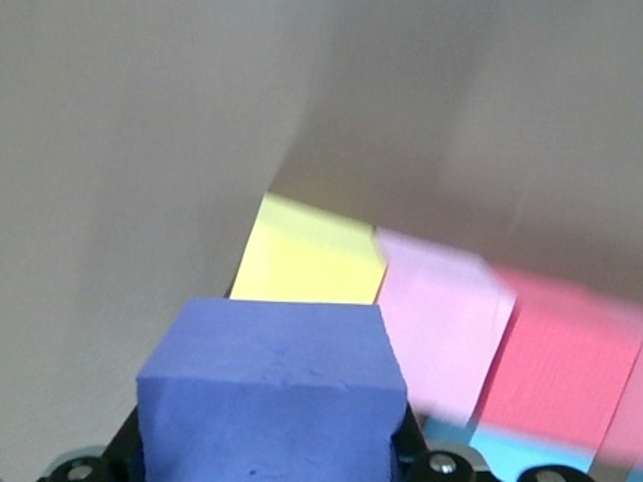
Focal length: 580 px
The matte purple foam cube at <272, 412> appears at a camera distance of 13 centimeters.
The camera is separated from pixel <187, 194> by 31 centimeters.
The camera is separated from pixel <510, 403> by 28 centimeters.
